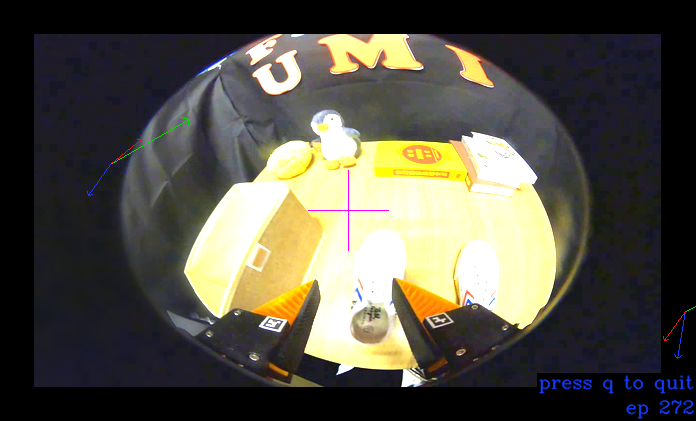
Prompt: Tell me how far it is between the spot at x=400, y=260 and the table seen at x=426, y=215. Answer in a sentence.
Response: It comes to 15.6 cm.

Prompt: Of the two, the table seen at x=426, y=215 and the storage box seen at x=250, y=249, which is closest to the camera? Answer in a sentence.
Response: That would be the storage box.

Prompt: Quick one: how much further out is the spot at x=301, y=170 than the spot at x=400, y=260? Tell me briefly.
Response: Estimated 28.5 cm.

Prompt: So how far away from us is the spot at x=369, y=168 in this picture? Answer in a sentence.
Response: Its depth is about 48.0 cm.

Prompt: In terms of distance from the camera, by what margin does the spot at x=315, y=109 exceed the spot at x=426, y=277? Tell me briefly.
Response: About 32.8 cm.

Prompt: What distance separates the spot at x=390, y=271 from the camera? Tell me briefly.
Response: Somewhere near 22.8 cm.

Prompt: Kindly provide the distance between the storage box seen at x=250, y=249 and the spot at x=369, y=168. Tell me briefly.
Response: Estimated: 41.9 cm.

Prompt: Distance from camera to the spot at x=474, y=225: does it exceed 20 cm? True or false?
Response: True.

